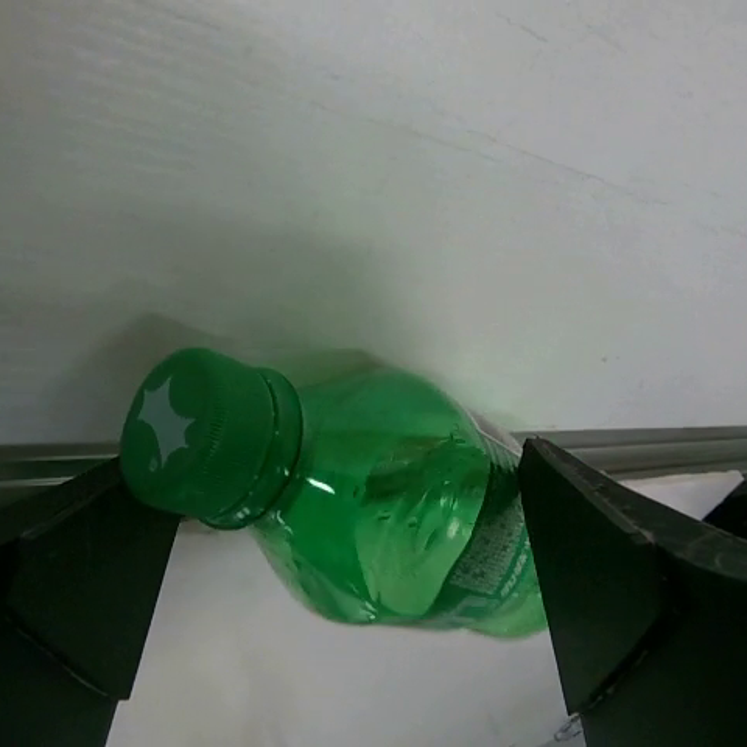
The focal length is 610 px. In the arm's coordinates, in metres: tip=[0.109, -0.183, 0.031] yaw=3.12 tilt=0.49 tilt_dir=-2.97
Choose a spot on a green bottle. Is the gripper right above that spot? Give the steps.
Green bottle: at (375, 490)
Spot straight below the gripper: (350, 448)
Offset right in the image ≈ -0.009 m, after correcting for the viewing angle (in raw pixels, the point is right of the landing spot)
Offset up in the image ≈ 0.026 m, after correcting for the viewing angle (in raw pixels, the point is below the landing spot)
Image right, in the arm's axes = (cos(yaw), sin(yaw)) = (cos(3.12), sin(3.12)) = (-1.000, 0.022)
Image up, in the arm's axes = (-sin(yaw), cos(yaw)) = (-0.022, -1.000)
Move = offset right × image right + offset up × image up = -0.009 × (-1.000, 0.022) + 0.026 × (-0.022, -1.000) = (0.008, -0.026) m
Goal = tip + move = (0.109, -0.183) + (0.008, -0.026) = (0.117, -0.209) m
Length of the move = √(0.008² + (-0.026)²) = 0.027 m
Lined up (within 0.02 m)? 0.027 ≥ 0.02, so no
